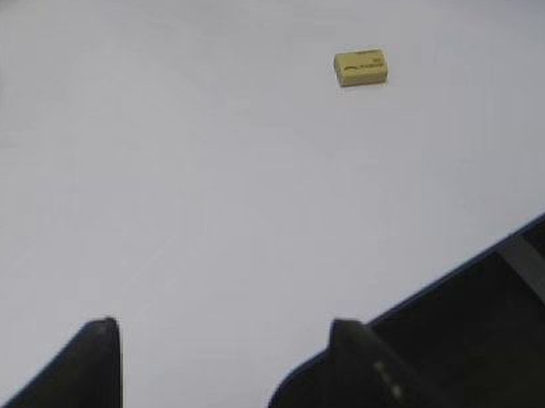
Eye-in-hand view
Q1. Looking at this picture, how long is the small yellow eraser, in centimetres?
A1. 3.4

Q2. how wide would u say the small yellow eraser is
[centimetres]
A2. 2.2

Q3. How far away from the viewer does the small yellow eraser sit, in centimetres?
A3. 44.0

